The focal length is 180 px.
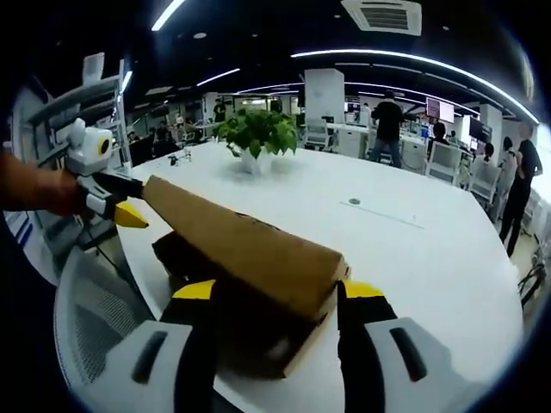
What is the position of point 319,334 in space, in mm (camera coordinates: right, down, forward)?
(65, 195, 213)

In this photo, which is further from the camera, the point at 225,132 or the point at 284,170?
the point at 284,170

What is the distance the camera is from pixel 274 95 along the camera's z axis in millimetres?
5574

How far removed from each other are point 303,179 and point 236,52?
15.069 ft

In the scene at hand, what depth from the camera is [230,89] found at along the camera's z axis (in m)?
5.750

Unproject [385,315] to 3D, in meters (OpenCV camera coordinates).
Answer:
(0.051, 0.052, 0.061)

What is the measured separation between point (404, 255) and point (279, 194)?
1.447 feet

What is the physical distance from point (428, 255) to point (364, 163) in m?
0.756

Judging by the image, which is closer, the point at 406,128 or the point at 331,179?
the point at 331,179

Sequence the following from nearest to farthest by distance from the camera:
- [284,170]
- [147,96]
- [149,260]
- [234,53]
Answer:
[149,260] → [284,170] → [234,53] → [147,96]

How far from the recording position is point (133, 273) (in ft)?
0.990

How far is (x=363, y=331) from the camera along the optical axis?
5.3cm

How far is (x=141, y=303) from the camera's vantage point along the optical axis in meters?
0.239

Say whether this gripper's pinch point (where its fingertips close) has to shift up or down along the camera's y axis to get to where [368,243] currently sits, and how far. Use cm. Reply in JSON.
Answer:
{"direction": "down", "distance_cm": 3.9}

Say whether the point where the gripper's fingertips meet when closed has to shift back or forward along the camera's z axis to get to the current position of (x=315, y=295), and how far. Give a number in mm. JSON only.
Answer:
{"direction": "back", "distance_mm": 47}

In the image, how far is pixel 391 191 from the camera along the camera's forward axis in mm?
625

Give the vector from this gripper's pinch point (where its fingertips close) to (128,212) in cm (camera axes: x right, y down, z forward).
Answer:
(-19.2, -4.5, 4.0)

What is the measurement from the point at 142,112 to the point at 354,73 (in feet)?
24.853

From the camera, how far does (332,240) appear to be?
1.330ft

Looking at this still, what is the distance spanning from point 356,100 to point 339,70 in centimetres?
128.6

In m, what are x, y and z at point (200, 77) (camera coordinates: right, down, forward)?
(-2.540, -4.236, 4.594)

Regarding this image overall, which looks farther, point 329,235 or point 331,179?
point 331,179

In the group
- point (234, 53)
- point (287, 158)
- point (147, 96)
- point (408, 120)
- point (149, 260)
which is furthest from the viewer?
point (147, 96)

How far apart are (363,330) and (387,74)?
644.0 centimetres

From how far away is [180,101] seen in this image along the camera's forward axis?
535.0cm

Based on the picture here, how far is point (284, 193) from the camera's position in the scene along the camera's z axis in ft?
2.084

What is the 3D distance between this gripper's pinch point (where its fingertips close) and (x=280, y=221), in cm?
35.7
